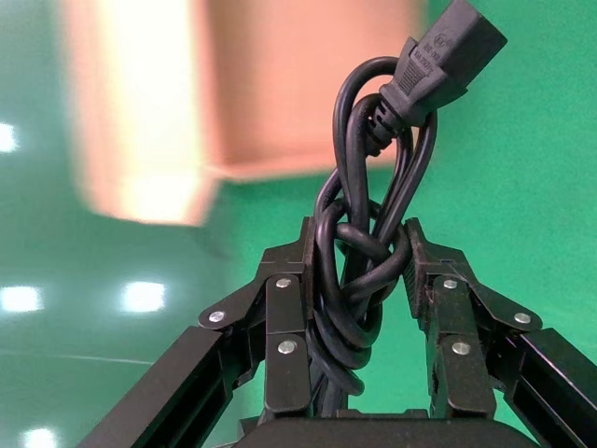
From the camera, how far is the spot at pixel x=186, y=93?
422 mm
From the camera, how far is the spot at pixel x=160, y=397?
86 mm
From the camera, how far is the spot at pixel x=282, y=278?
122 mm
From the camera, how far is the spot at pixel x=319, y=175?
409 mm
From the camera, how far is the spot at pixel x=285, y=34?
388 mm
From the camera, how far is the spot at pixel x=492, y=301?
113 mm
